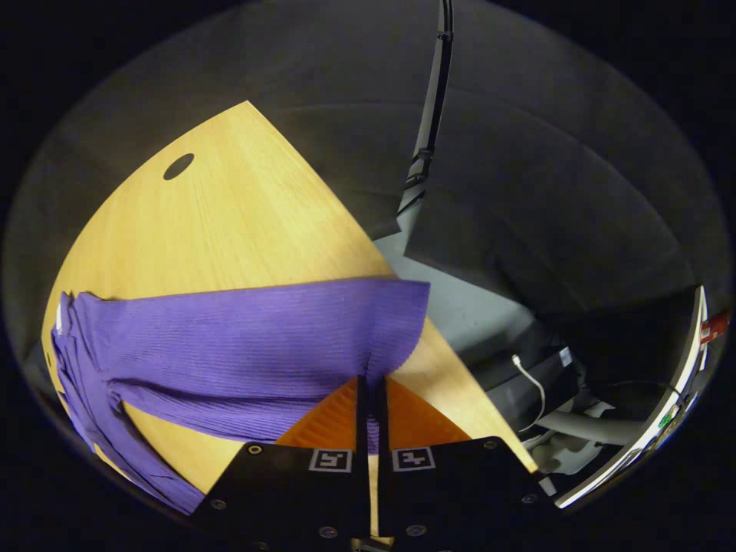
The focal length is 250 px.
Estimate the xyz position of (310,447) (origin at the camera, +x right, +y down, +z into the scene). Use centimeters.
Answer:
(-2.0, 6.8, 6.5)

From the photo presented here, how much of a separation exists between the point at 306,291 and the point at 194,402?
121mm

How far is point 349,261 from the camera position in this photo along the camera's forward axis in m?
0.163

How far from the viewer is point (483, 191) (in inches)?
21.53

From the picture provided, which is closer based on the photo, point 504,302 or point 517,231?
point 517,231

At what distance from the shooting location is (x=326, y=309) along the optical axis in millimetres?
143

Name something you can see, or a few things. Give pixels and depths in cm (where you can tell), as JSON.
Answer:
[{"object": "purple garment", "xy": [240, 346], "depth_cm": 13.7}, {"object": "wooden table", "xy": [231, 229]}, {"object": "white cable", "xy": [534, 382]}]

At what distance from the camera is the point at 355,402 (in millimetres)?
101

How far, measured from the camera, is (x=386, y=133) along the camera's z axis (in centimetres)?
45.4

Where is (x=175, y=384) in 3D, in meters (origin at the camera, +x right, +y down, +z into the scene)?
(-0.143, 0.090, 0.124)

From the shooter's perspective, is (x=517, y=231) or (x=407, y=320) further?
(x=517, y=231)

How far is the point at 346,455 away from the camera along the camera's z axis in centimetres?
5.8

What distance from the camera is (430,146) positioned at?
54.3cm

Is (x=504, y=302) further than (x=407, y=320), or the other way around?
(x=504, y=302)

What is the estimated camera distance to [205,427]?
109mm

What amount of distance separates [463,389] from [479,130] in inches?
21.18

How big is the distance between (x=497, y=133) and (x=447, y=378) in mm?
520

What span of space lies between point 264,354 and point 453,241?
772 millimetres
